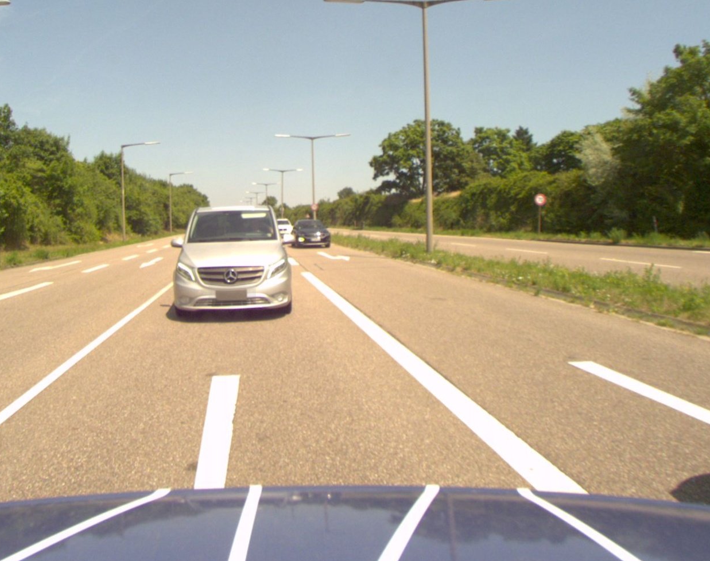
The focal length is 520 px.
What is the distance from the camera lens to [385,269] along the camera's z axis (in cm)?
1677

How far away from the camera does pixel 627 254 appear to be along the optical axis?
68.1ft

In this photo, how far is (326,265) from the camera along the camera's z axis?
1810cm

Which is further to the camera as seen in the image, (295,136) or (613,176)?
(295,136)

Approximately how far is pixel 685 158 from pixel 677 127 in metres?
4.93

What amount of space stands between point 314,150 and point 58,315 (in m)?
38.8

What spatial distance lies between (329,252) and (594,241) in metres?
11.9

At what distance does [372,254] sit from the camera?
74.1 ft

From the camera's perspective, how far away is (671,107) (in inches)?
988

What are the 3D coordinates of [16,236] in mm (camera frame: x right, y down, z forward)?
(-18357, -2244, 25261)

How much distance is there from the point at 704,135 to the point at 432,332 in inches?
867

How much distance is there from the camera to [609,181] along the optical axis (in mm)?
29629

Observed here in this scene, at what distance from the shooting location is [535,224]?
122ft

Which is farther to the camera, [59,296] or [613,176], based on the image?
[613,176]

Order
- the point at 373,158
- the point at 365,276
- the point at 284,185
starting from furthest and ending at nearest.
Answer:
the point at 284,185 → the point at 373,158 → the point at 365,276

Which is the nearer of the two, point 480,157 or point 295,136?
point 295,136

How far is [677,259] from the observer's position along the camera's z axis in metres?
18.4

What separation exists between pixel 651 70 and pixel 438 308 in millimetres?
26837

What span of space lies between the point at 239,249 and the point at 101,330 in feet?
8.44

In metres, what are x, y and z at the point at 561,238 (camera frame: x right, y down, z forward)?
(9.84, -2.28, 28.53)

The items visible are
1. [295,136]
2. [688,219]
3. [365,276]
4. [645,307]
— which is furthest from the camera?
[295,136]

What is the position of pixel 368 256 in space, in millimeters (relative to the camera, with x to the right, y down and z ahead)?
(303, -1015, 21693)

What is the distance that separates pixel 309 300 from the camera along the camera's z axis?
10.7m
